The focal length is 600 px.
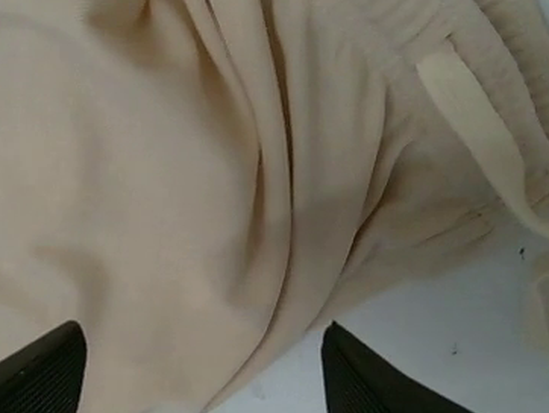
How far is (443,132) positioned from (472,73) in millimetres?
20

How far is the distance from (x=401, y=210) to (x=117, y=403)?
16.8 centimetres

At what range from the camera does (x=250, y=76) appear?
0.668 feet

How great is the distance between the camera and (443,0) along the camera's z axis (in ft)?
0.603

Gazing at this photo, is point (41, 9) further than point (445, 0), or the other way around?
point (41, 9)

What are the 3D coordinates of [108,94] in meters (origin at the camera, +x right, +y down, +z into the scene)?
(-0.062, -0.041, 0.220)

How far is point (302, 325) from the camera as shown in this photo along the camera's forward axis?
0.239 metres

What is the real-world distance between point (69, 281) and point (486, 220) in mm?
179

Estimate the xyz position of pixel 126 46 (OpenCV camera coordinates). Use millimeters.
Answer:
(-52, -56, 210)

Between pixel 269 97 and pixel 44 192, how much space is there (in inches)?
4.29

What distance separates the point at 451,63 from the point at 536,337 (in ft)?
0.363

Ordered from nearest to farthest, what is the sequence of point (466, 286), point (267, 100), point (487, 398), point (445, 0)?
point (445, 0) < point (267, 100) < point (466, 286) < point (487, 398)

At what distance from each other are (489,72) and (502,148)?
0.024 meters

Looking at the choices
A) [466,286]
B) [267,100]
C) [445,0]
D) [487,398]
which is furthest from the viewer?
[487,398]

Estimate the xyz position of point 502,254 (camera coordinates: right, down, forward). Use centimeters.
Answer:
(8.0, 1.7, 21.6)

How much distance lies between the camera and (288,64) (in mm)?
202

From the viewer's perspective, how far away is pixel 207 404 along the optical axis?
252 millimetres

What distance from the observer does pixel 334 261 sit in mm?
227

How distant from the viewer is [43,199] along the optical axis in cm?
24.9

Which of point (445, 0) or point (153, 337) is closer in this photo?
point (445, 0)

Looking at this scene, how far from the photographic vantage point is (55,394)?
11.3 cm

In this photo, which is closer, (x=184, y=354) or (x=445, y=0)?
(x=445, y=0)

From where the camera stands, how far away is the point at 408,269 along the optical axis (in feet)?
0.746
